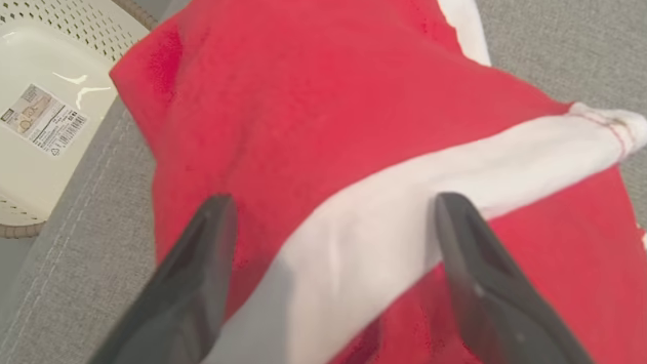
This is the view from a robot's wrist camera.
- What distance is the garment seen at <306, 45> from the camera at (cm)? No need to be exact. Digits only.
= 14
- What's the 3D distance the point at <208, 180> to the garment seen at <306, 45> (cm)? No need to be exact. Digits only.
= 5
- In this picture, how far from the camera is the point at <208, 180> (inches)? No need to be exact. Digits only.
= 5
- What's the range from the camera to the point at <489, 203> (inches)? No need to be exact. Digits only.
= 5
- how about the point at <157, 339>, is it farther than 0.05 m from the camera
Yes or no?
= yes
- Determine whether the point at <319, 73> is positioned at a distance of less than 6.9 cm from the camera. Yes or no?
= no
